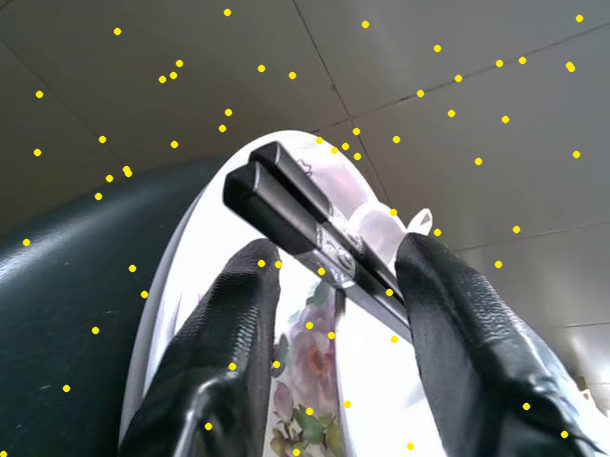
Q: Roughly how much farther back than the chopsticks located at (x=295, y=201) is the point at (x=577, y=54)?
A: 183 millimetres
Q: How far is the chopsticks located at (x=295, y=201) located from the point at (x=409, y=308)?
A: 40 millimetres
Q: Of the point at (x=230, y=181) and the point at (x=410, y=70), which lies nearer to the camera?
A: the point at (x=230, y=181)
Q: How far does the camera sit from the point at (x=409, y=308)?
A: 99 millimetres
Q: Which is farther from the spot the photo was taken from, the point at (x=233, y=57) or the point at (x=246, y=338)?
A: the point at (x=233, y=57)
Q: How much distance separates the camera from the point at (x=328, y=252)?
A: 100 millimetres
